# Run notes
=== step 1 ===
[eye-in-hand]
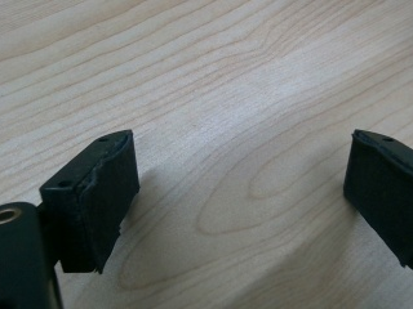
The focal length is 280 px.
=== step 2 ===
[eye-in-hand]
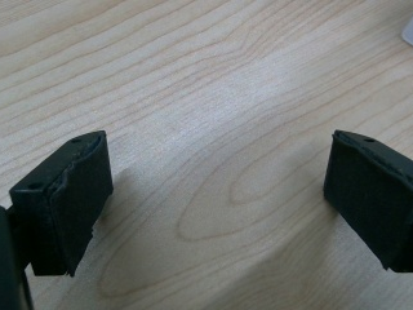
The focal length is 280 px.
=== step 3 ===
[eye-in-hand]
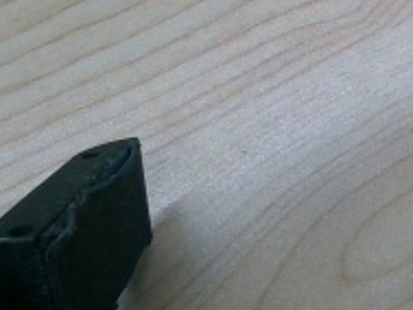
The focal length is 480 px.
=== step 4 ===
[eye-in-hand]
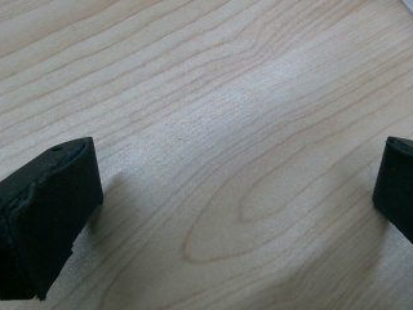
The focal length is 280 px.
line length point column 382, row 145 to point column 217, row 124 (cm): 6
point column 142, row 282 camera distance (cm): 9
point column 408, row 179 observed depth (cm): 7
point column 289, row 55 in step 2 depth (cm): 13
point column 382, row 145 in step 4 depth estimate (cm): 10
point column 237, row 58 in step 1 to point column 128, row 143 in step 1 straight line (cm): 7
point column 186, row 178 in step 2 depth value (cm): 10
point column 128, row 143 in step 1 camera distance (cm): 9
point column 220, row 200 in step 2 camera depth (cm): 10
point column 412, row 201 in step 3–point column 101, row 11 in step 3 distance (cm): 10
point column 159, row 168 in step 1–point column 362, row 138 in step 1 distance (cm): 7
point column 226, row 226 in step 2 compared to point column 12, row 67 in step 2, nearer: point column 226, row 226 in step 2
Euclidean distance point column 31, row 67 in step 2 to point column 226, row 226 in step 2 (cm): 11
